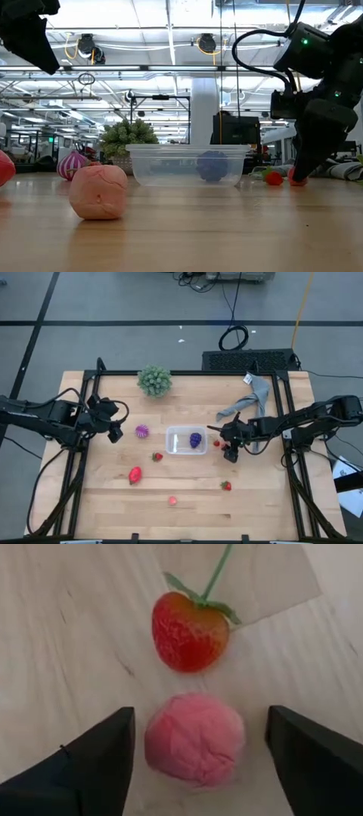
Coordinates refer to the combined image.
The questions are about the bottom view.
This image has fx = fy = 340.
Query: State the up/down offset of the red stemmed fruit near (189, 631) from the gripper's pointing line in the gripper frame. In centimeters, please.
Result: 3.0 centimeters up
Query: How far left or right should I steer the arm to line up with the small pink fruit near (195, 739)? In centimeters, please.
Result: 0.3 centimeters left
